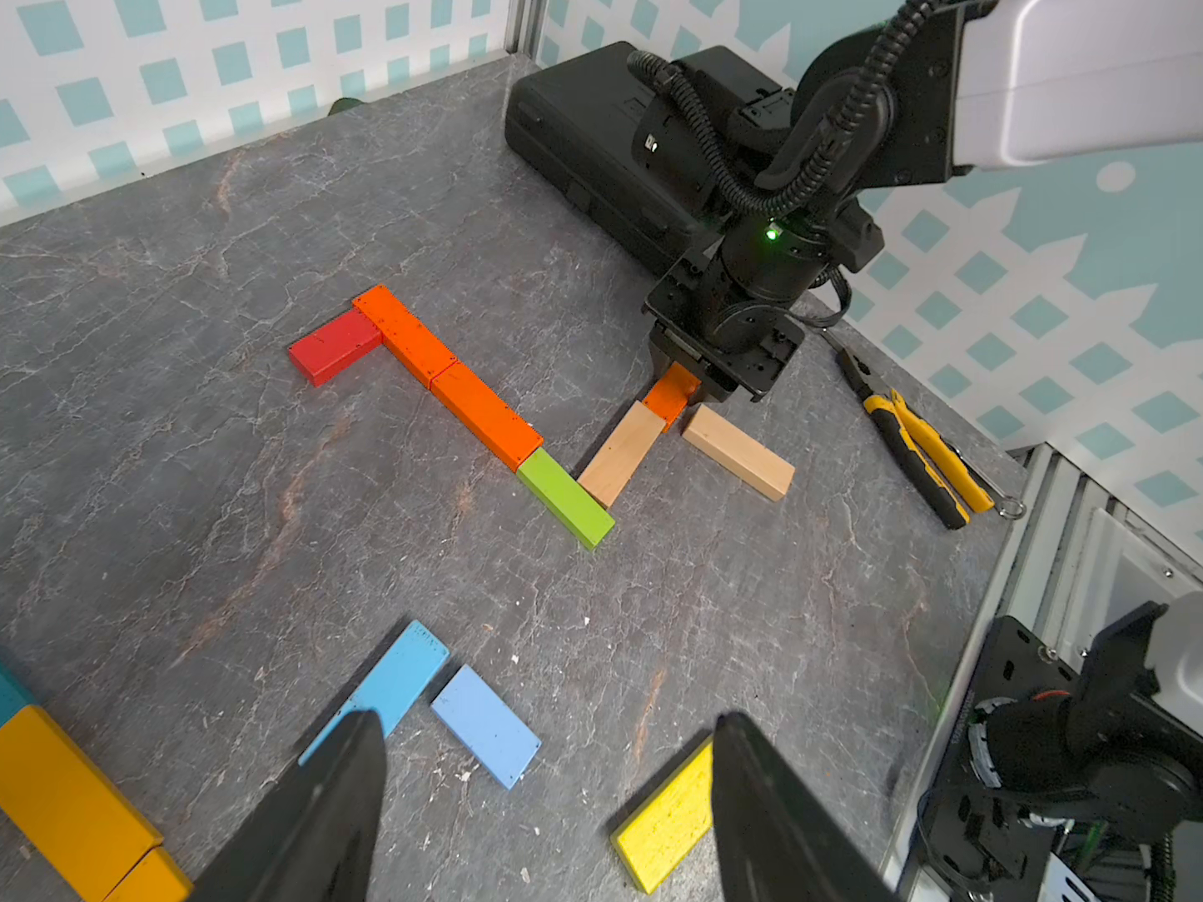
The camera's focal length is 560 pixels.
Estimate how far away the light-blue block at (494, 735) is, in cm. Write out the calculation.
True size ~ 6.0 cm
Opposite edges: (446, 685), (526, 768)
Size in pixels = sqrt((526 - 446)**2 + (768 - 685)**2) = 115 px
Depth = focal length * true size / size in pixels = 560 * 6.0 / 115 = 29.2 cm
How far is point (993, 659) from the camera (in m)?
0.406
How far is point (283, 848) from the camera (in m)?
0.067
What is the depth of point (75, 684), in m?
0.289
